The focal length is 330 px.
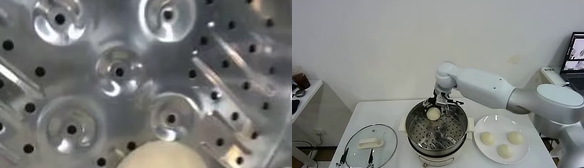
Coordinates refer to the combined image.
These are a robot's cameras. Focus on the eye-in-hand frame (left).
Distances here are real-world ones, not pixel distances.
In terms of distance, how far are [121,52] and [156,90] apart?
35 mm

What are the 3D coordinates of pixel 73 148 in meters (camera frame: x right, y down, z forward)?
(-0.051, 0.045, 0.226)

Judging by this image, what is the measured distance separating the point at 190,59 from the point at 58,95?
95 millimetres

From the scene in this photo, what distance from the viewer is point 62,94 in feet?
0.72

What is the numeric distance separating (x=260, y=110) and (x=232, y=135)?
0.094 feet

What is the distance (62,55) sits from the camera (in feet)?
0.71

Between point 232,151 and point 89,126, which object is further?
point 232,151

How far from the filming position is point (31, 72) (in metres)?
0.21

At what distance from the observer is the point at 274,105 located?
0.824 ft

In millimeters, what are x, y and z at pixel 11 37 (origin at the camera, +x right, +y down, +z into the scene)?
(-84, -28, 209)

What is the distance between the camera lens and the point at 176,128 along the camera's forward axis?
23.8 centimetres

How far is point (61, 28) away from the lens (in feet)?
0.70

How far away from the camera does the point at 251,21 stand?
24.4cm

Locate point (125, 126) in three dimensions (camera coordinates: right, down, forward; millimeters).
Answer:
(-15, 31, 231)

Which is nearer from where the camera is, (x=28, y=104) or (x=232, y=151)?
(x=28, y=104)

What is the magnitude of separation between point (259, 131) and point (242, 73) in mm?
49

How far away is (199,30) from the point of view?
235 mm

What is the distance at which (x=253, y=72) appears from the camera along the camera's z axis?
0.25 m

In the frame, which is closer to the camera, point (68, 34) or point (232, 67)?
point (68, 34)

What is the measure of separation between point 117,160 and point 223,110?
3.44 inches

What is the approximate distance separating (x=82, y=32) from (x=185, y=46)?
0.07 metres
